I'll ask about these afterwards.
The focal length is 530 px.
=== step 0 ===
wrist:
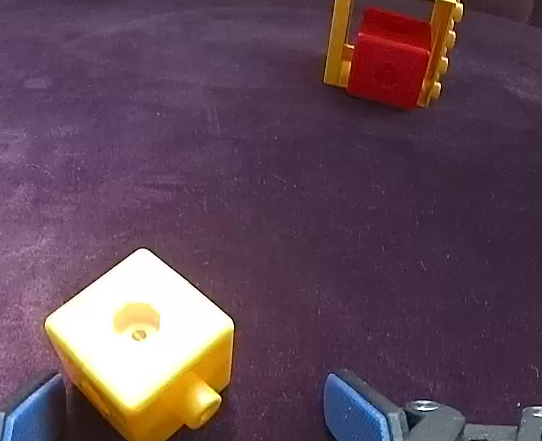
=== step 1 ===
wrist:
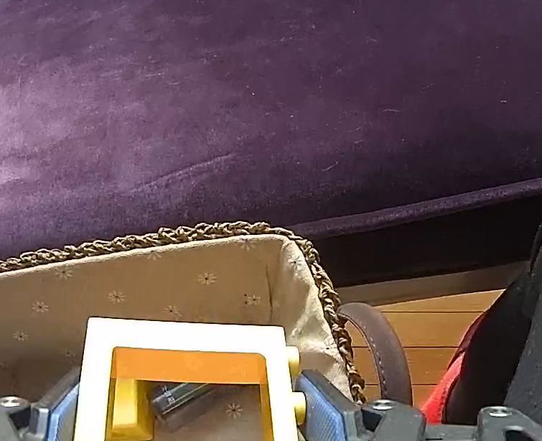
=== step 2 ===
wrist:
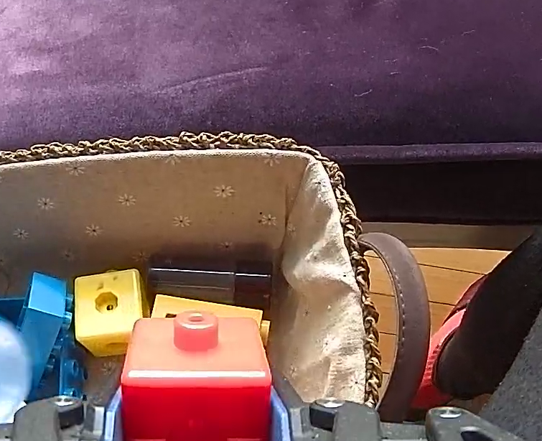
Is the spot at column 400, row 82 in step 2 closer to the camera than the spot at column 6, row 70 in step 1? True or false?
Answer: True
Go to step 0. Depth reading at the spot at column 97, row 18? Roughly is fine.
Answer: About 31 centimetres
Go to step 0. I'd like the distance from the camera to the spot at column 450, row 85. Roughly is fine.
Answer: About 29 centimetres
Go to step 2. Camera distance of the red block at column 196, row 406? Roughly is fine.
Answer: About 11 centimetres
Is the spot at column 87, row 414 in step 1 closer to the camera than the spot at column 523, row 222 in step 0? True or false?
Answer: True
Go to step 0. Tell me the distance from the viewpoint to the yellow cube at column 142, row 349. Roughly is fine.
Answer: About 12 centimetres
